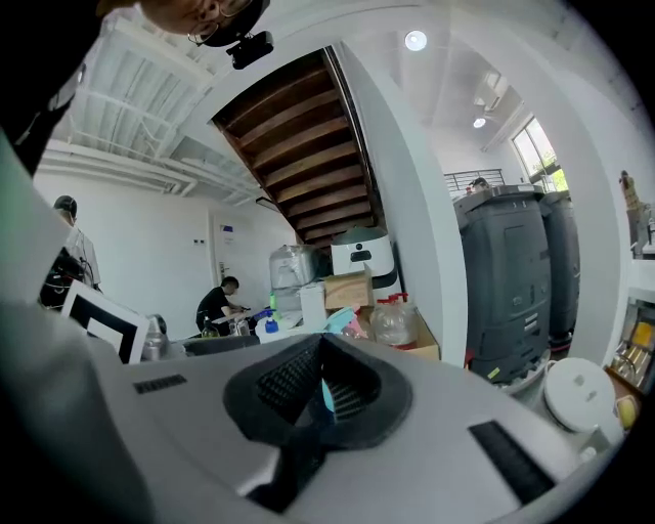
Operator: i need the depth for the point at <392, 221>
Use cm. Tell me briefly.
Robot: The range from the camera to the point at <392, 221> is 145.7 centimeters.
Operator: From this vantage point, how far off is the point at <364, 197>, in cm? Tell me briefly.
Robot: The point at <364, 197> sits 188.6 centimeters from the camera.
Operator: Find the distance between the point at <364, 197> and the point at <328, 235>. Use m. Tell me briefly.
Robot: Measured point to point, the point at <364, 197> and the point at <328, 235> are 0.896 meters apart.
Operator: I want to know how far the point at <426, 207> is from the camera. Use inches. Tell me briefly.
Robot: The range from the camera to the point at <426, 207> is 18.2 inches.
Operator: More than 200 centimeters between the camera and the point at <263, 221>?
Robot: Yes
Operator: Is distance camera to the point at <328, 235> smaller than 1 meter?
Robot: No
